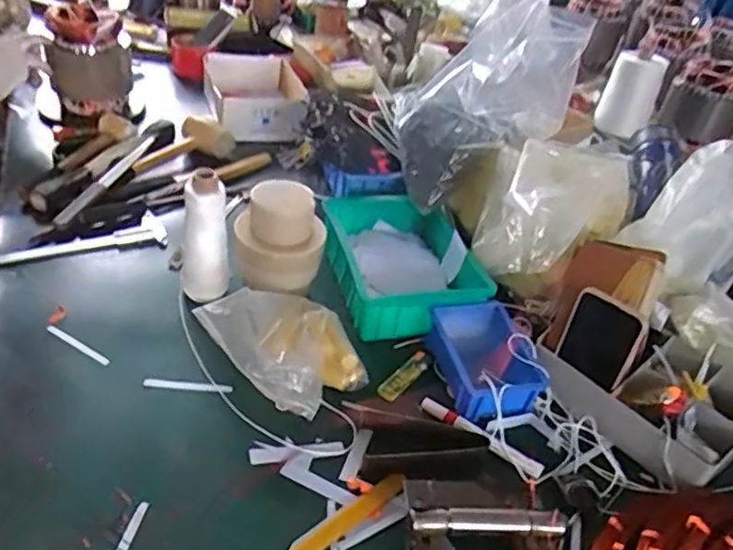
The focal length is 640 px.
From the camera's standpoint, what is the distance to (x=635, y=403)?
68.6 centimetres

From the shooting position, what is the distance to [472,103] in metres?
0.893

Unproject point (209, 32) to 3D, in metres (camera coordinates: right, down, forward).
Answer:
(-0.354, -0.544, 1.442)

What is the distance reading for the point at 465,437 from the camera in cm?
67.0

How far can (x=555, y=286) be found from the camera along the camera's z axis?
0.836 meters

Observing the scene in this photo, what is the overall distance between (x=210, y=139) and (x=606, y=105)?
807 millimetres

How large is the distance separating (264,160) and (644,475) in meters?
0.779

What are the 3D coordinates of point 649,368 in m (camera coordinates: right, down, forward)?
(0.309, 0.104, 0.716)

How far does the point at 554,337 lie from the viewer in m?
0.753

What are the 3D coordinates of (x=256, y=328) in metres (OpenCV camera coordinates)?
(-0.122, 0.059, 0.693)

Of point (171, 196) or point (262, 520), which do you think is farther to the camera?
point (171, 196)

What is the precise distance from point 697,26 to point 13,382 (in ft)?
5.002

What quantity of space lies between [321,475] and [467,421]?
0.176 m

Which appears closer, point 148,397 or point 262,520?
point 262,520

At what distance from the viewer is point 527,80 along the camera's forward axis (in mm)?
909

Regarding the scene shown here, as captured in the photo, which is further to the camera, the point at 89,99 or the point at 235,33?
the point at 235,33

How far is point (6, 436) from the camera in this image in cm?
60.0

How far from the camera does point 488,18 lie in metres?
0.866

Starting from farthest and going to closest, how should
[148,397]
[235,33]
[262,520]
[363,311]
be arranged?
[235,33] → [363,311] → [148,397] → [262,520]

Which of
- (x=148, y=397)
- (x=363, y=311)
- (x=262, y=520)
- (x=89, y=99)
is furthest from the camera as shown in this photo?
(x=89, y=99)

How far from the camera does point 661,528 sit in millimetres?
587

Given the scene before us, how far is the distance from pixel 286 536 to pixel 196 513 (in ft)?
0.286

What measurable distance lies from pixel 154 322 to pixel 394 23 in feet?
3.544
